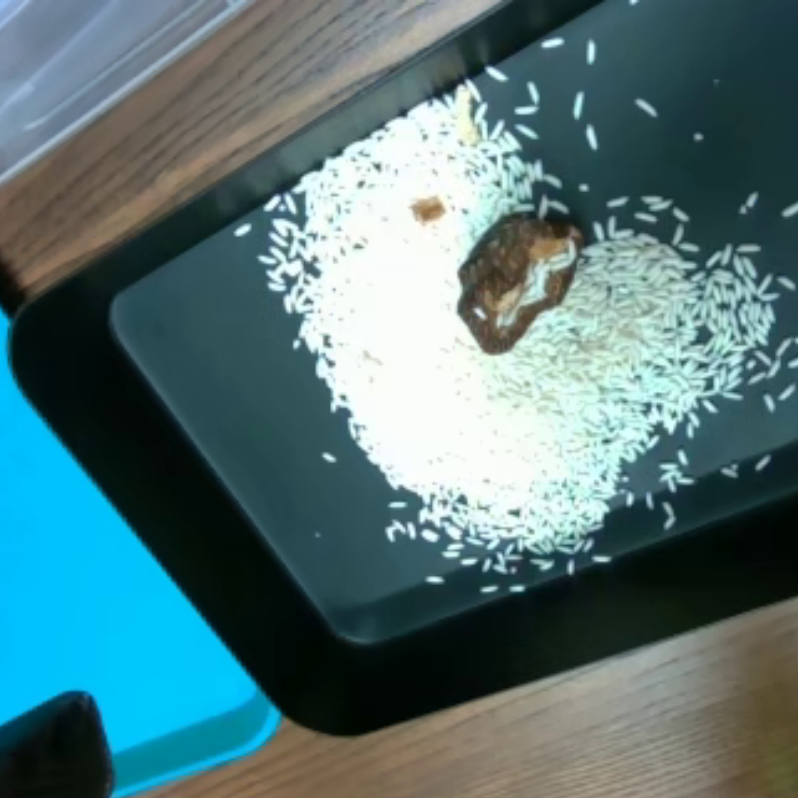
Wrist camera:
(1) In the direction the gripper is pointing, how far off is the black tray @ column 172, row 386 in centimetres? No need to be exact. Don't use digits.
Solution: twenty centimetres
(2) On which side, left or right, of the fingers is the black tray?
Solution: left
